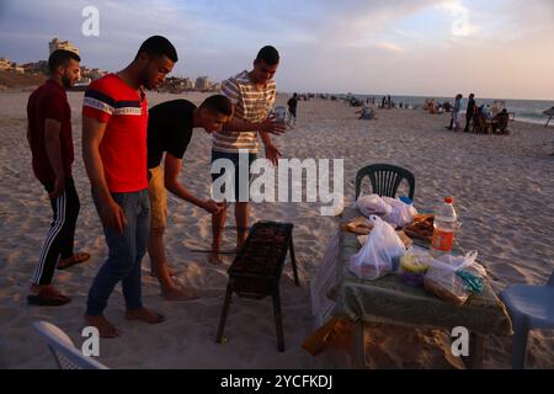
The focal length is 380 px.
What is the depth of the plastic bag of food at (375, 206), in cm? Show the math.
Edge pixels: (355, 204), (390, 206)
Real size: about 30.5 cm
Size in pixels = sqrt((390 - 355)^2 + (206 - 204)^2) = 35 px
Depth = focal length * real size / size in pixels = 380 * 30.5 / 35 = 331.1 cm
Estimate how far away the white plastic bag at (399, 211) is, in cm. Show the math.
Edge pixels: (384, 216), (415, 215)
Real size: about 26.0 cm
Size in pixels = sqrt((415 - 384)^2 + (216 - 215)^2) = 31 px
Depth = focal length * real size / size in pixels = 380 * 26.0 / 31 = 318.7 cm
